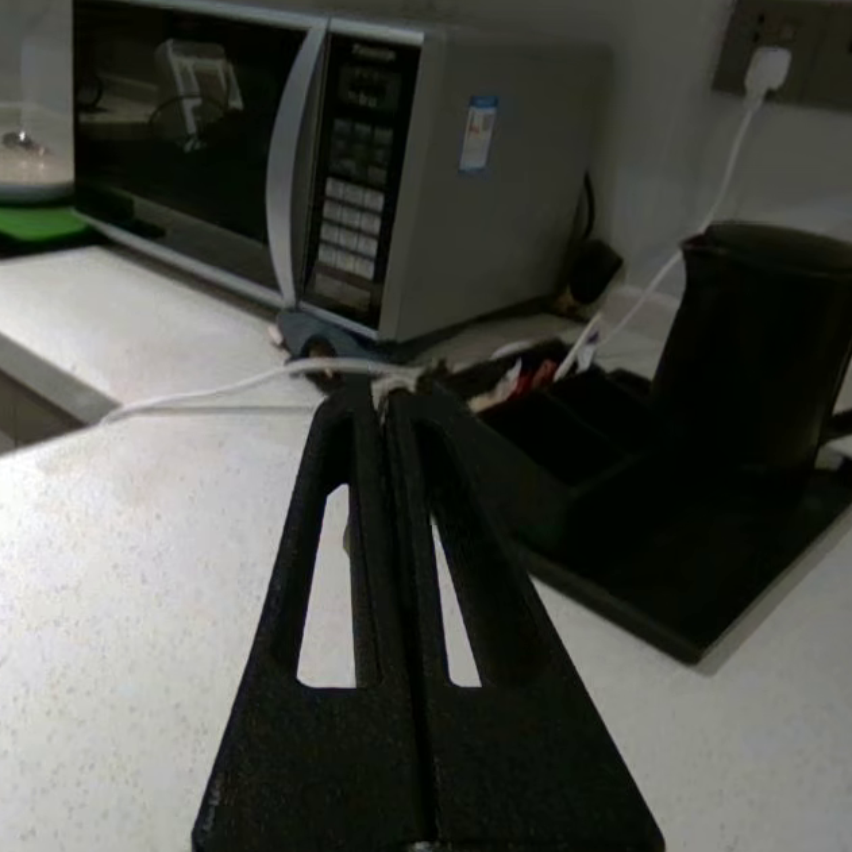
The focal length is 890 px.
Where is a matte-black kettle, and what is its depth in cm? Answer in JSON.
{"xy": [785, 285], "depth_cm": 60.6}
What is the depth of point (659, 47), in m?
0.896
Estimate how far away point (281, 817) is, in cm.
6.9
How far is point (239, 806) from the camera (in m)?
0.070
